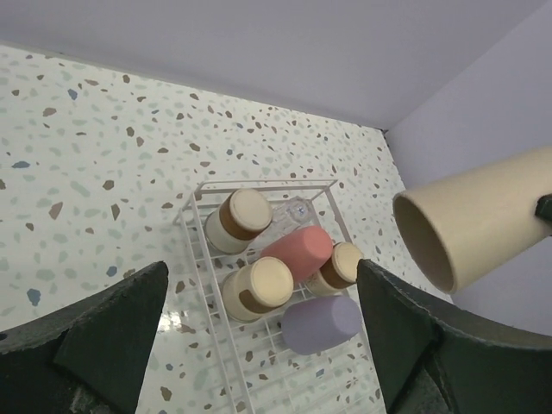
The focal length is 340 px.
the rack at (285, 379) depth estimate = 51.5 cm
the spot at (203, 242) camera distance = 43.3 cm
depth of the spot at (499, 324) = 8.0 cm
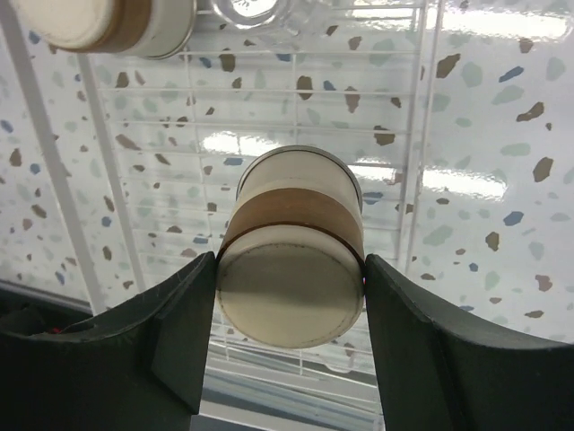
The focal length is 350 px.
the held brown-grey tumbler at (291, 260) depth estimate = 13.6 cm
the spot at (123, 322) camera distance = 7.8 cm
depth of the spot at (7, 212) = 44.4 cm
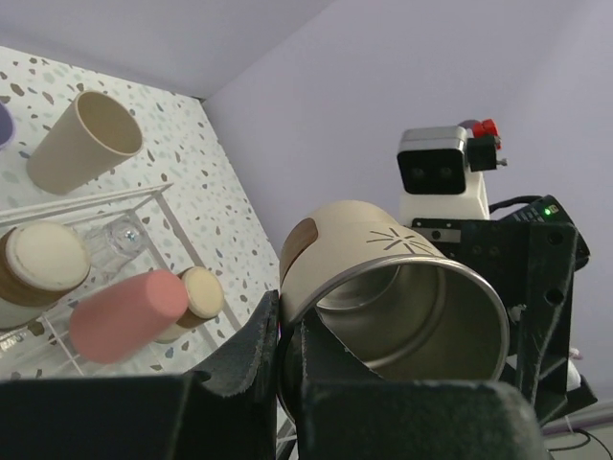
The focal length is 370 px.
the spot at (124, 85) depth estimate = 69.6 cm
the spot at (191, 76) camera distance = 83.7 cm
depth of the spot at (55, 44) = 56.8 cm
